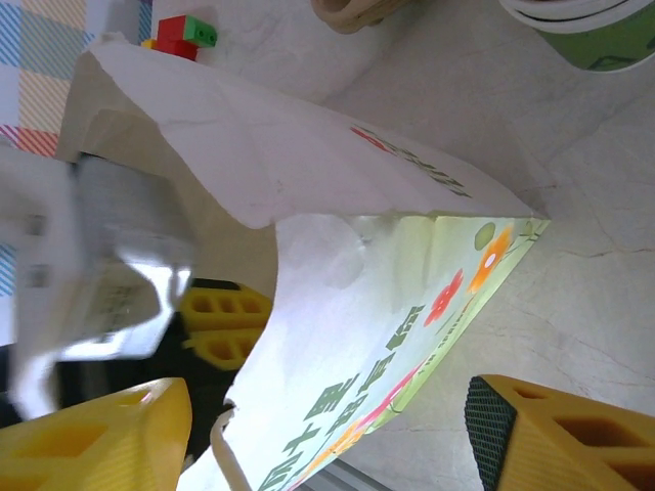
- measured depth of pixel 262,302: 187 millimeters
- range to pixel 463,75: 319 millimeters
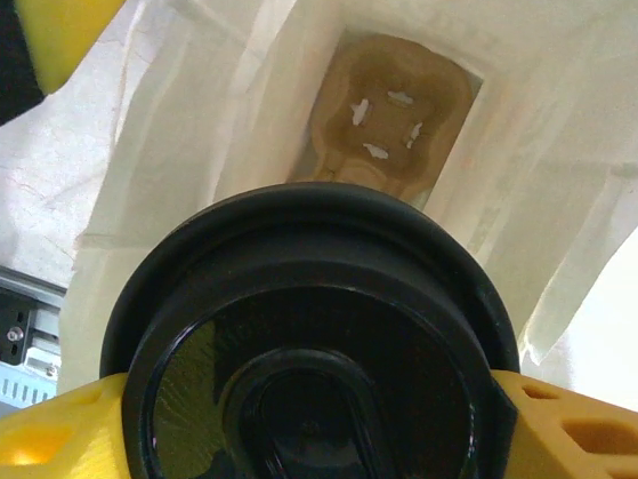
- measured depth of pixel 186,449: 82 millimeters
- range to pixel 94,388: 83 millimeters
